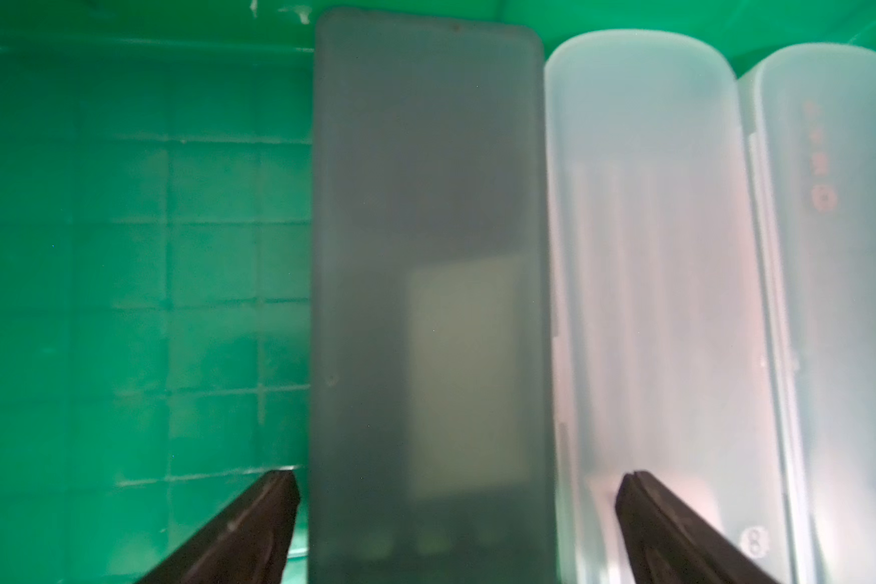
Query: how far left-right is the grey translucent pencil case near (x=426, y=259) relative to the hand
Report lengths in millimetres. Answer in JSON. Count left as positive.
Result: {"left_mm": 14}
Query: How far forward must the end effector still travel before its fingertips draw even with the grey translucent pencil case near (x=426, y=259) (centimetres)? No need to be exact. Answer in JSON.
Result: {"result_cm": 3}
